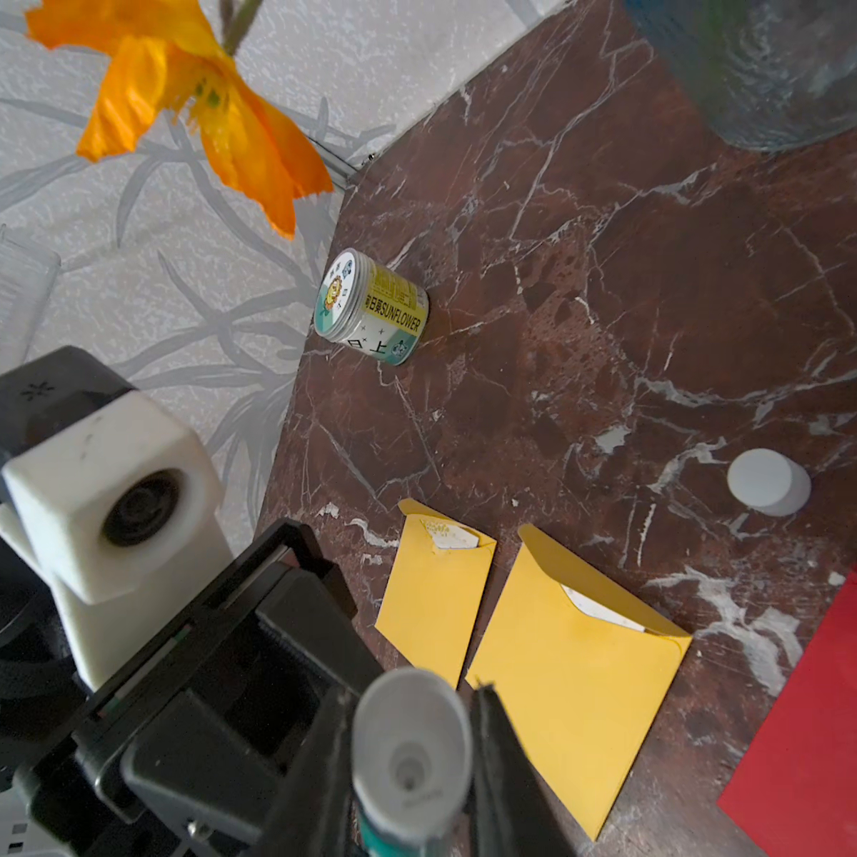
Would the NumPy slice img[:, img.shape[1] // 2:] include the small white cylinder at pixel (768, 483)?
yes
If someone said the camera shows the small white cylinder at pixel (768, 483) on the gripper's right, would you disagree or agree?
agree
